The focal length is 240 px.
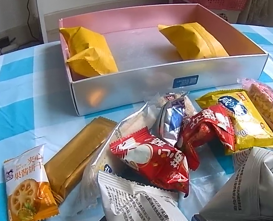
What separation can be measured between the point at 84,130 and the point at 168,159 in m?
0.09

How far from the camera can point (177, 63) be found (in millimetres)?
255

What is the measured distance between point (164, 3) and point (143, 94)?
1278 mm

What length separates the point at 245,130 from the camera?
214 mm

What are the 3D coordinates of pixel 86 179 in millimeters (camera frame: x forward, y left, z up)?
(159, 35, -46)

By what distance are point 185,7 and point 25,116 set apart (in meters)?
0.33

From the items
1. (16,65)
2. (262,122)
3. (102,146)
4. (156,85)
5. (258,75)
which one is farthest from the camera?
(16,65)

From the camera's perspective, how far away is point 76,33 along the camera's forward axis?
11.96 inches

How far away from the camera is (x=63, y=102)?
0.909ft

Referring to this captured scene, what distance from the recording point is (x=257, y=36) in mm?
454

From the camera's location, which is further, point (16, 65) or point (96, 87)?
point (16, 65)

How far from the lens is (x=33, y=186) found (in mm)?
176

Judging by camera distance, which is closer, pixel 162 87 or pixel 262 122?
pixel 262 122

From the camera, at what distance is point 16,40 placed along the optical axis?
3.536 feet

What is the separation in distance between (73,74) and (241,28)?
38.3 cm

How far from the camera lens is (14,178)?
0.611 ft

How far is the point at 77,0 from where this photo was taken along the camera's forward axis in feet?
3.88

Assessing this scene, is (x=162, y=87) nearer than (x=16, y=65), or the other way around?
(x=162, y=87)

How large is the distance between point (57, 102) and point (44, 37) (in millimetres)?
682

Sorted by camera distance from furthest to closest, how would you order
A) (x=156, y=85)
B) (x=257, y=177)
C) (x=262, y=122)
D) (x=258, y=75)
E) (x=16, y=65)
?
(x=16, y=65), (x=258, y=75), (x=156, y=85), (x=262, y=122), (x=257, y=177)

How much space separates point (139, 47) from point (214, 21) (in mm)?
140

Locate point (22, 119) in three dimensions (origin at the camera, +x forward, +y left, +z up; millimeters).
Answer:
(257, 131, -5)

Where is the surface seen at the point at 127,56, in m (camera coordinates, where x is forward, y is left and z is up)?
(0.347, 0.014, 0.078)
